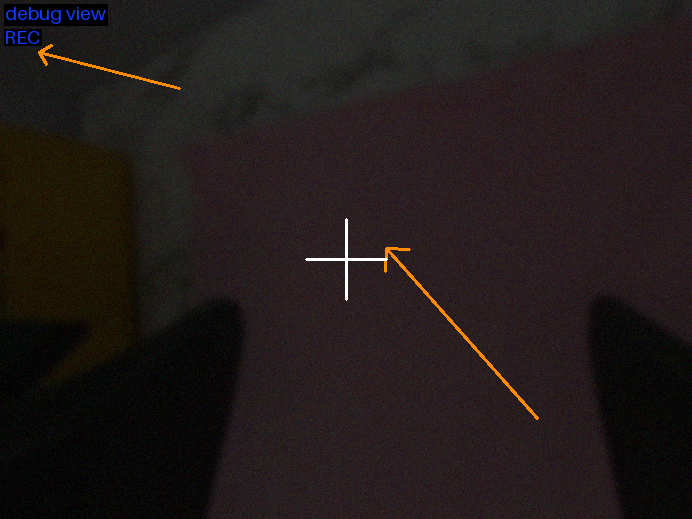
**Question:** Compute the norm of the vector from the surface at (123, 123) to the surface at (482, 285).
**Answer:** Close to 53.8 cm.

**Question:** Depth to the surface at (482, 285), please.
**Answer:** Looks like 36.4 cm.

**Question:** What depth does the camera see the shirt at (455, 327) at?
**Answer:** Close to 37.9 cm.

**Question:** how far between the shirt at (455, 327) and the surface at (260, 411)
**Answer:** Roughly 21.3 cm.

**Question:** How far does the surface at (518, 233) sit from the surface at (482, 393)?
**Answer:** Somewhere around 8.5 cm.

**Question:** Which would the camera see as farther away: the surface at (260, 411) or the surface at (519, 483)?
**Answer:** The farther one is the surface at (260, 411).

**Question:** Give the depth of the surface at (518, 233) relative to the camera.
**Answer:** 34.5 cm, roughly.

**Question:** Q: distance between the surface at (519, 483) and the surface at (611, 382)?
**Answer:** Straight line: 23.6 cm.

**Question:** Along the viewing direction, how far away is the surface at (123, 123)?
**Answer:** It's about 77.8 cm away.

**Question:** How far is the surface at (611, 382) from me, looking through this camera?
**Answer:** Approximately 12.5 cm.

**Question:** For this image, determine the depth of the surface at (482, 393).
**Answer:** It's about 36.2 cm away.

